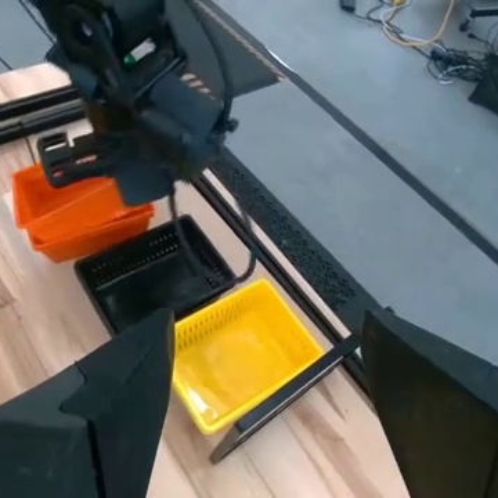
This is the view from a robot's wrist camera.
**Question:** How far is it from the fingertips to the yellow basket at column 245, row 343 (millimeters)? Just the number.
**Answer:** 445

